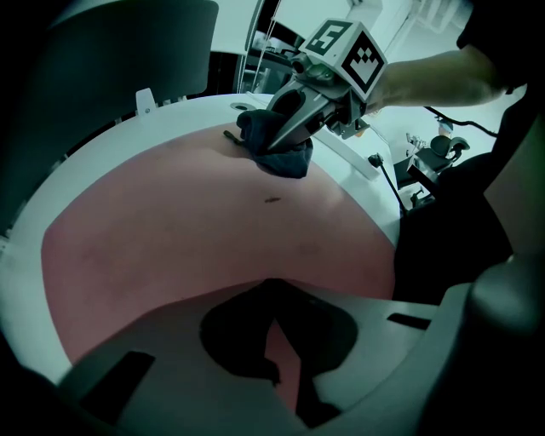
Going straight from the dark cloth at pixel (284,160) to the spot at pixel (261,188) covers 52 mm.
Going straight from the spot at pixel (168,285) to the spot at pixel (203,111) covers 313 mm.
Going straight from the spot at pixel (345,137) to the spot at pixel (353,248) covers 182 mm.
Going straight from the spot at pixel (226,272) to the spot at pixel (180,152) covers 160 mm.
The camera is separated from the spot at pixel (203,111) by 207 mm.
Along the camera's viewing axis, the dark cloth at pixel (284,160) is 158 mm out.
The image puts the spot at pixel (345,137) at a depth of 182 mm.
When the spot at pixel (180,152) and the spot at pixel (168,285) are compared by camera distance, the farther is the spot at pixel (180,152).
